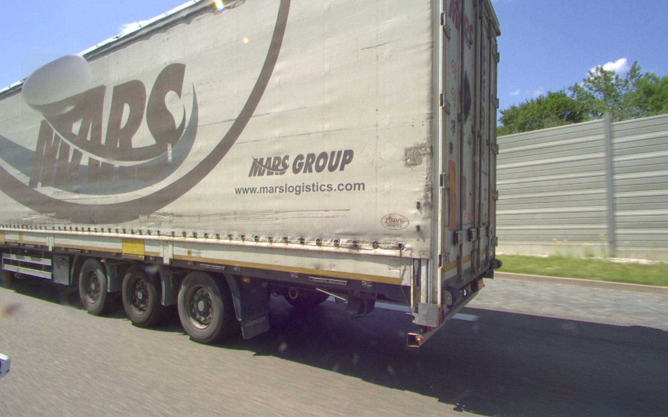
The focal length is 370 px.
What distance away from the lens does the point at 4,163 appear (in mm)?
7712

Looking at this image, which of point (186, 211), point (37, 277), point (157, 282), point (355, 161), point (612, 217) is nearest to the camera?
point (355, 161)

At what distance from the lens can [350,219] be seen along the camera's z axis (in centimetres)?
328

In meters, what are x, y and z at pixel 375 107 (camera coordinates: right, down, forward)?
(0.36, -0.82, 3.15)

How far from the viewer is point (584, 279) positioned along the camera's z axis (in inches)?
301

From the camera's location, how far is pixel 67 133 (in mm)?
6179

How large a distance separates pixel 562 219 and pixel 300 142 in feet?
35.4

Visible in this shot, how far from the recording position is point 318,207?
3.46m

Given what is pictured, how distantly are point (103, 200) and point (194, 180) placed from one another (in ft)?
6.92

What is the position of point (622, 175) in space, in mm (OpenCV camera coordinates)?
(8165, -897, 10364)

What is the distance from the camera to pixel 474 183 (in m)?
2.74

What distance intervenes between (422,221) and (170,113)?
3468mm

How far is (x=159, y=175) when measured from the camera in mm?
4810

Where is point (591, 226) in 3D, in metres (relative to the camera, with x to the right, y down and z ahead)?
(7.66, 0.50, 10.90)

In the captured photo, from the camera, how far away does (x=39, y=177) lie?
22.2 ft

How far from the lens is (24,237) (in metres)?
7.12

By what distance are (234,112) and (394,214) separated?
7.09 ft

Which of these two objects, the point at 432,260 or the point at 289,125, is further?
the point at 289,125

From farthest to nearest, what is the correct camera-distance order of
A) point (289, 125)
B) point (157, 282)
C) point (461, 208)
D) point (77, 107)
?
point (77, 107)
point (157, 282)
point (289, 125)
point (461, 208)

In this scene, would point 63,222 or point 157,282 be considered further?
point 63,222

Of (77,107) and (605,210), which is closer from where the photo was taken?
(77,107)

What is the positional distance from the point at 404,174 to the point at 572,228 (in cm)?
1065

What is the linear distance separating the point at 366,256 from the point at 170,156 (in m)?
2.93
